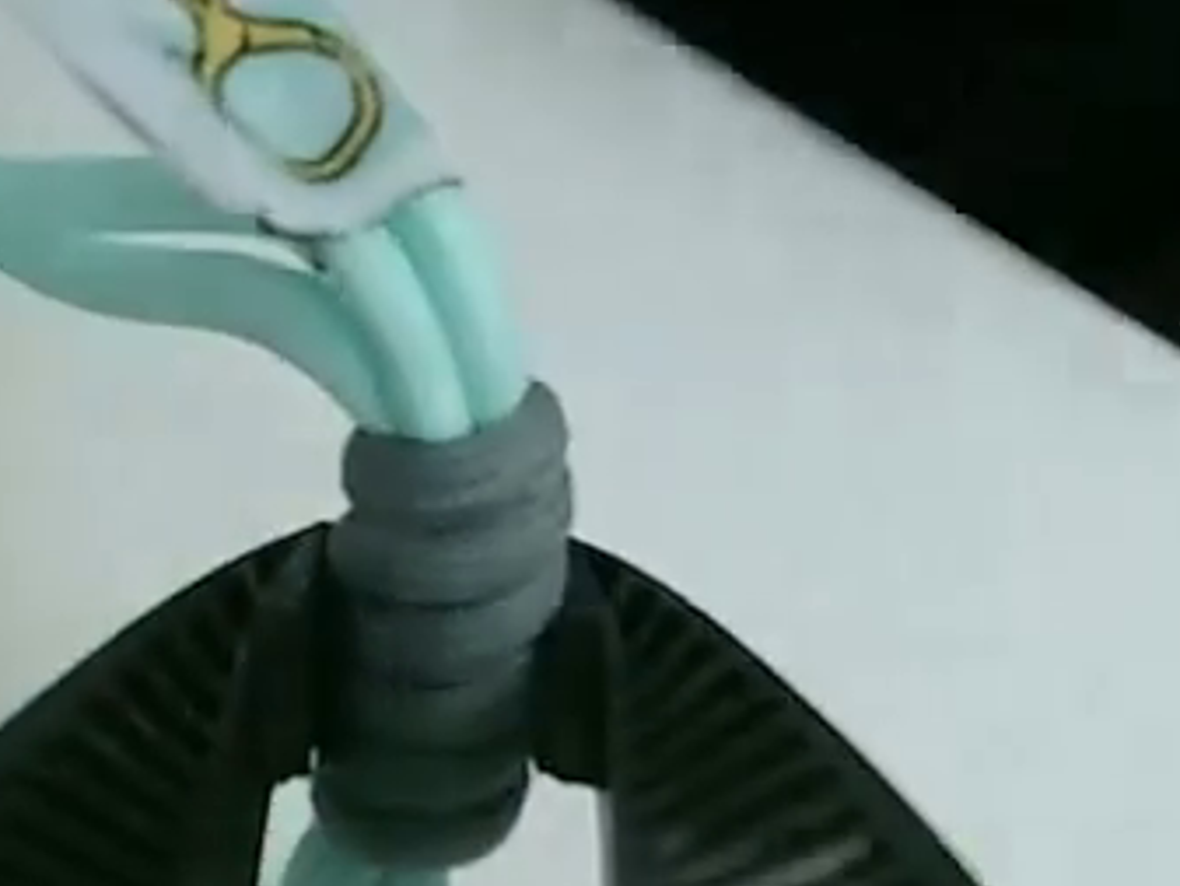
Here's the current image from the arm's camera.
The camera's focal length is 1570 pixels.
[request] please estimate depth for the grey collar at pixel <446, 488>
Measure in mm. Roughly is fine. Use a full sentence.
[reply] The camera is 121 mm from the grey collar at pixel <446, 488>.
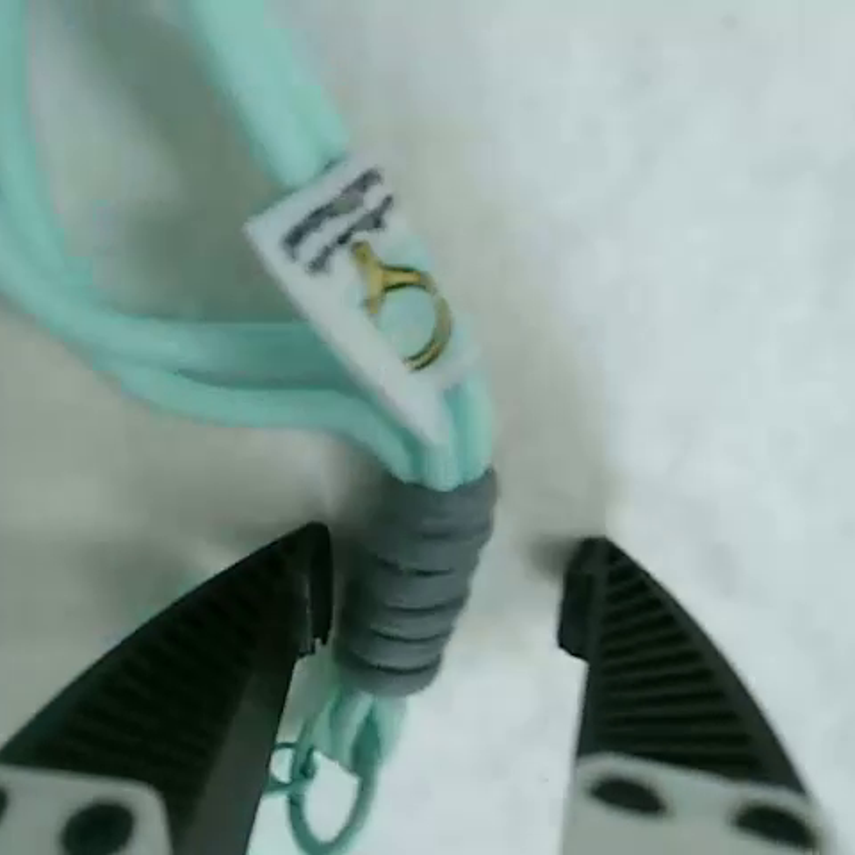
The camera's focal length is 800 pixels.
[request] please estimate depth for the grey ribbed bead at pixel <412, 570>
Measure in mm. Roughly is fine. Use a full sentence.
[reply] The camera is 126 mm from the grey ribbed bead at pixel <412, 570>.
